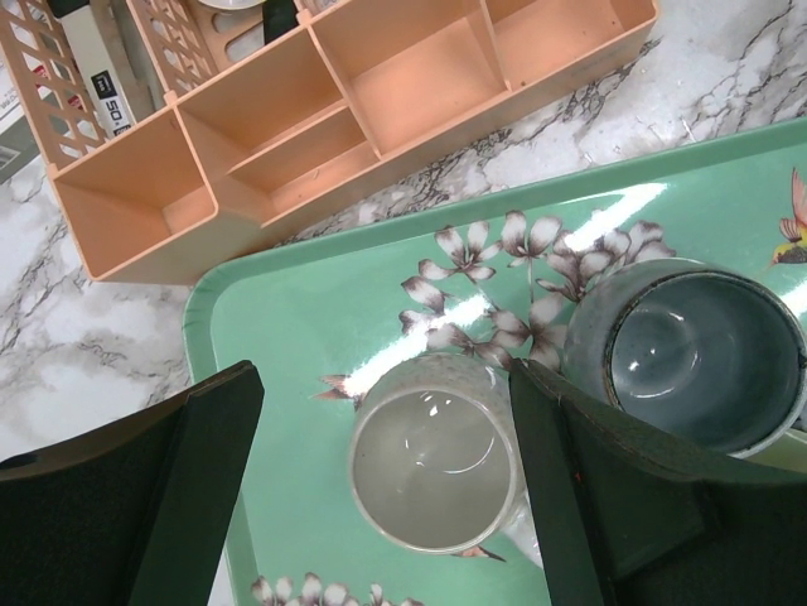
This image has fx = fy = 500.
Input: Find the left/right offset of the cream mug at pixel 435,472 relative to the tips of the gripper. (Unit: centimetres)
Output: Right by 2.4 centimetres.
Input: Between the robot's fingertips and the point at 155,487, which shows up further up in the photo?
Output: The robot's fingertips.
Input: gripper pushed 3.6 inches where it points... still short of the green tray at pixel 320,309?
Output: Yes.
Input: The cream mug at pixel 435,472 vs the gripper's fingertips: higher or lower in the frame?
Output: Lower.
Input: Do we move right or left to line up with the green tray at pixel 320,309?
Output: Left.
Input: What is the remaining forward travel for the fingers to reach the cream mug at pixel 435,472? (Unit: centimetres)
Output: Roughly 3.6 centimetres.
